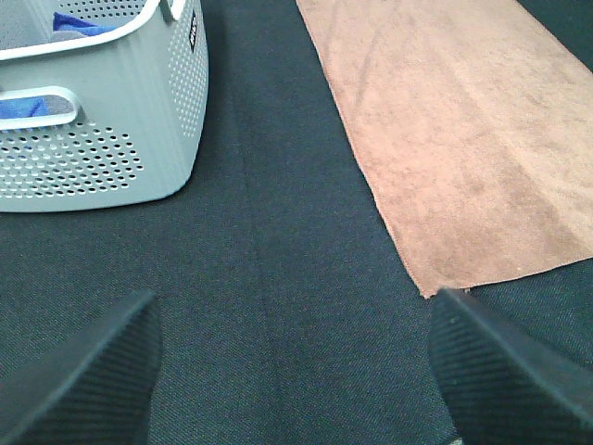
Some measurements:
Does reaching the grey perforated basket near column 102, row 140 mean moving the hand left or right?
left
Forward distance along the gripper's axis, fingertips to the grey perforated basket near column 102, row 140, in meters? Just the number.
0.289
